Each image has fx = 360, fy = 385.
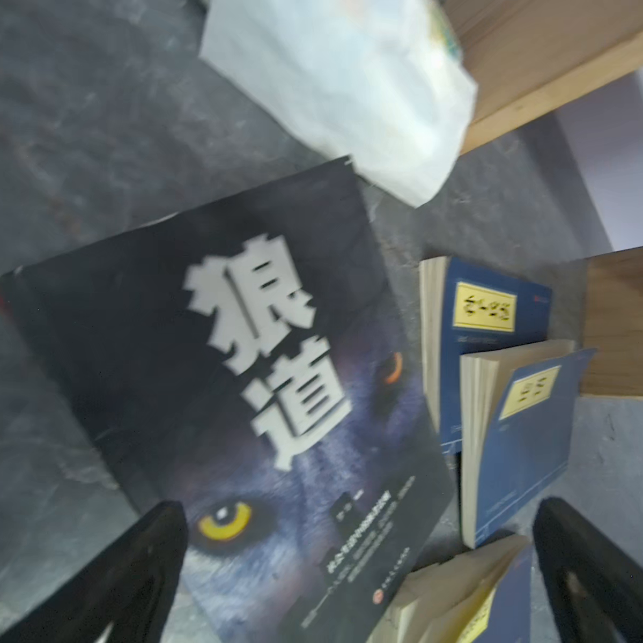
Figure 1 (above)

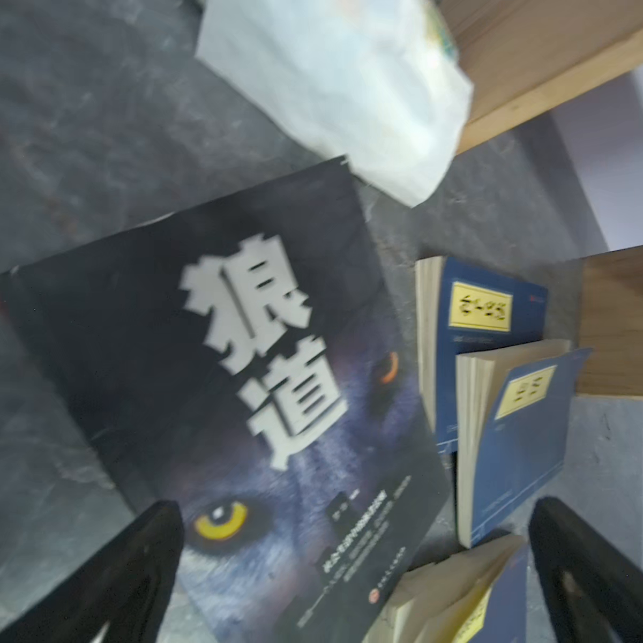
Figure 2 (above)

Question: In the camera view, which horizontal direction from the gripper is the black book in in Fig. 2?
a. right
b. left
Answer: b.

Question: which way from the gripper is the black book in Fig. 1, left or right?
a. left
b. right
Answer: a.

